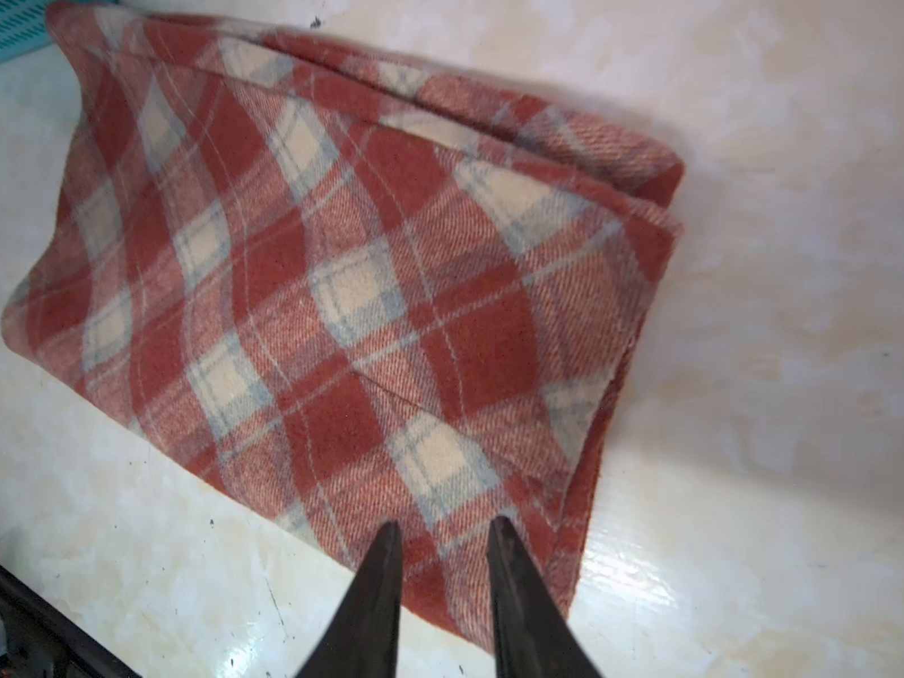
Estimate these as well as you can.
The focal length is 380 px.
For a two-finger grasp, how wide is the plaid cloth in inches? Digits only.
8.8
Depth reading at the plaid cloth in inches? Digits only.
7.1
